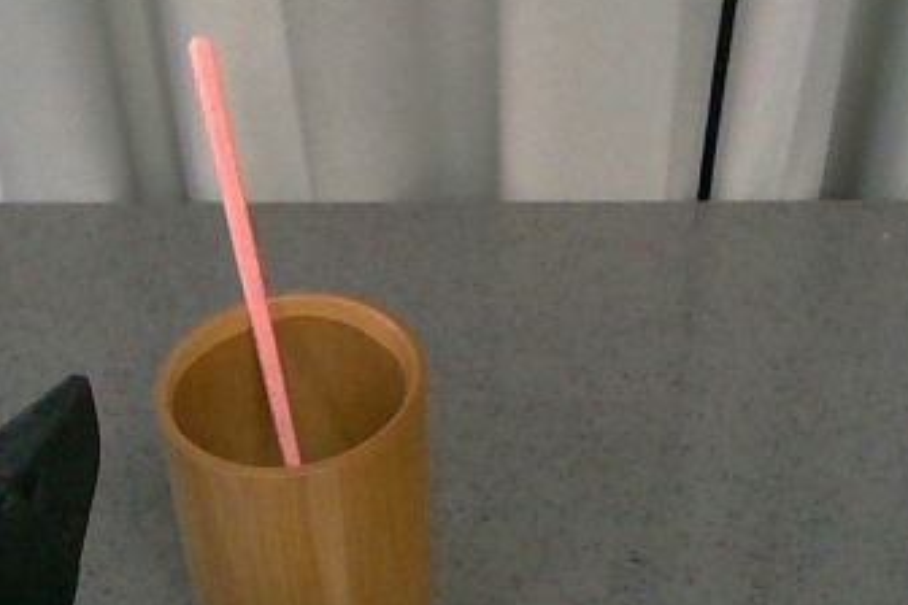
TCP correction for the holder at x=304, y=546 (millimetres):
left by 44 / down by 172
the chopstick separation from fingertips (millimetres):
250
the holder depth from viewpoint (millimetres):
300
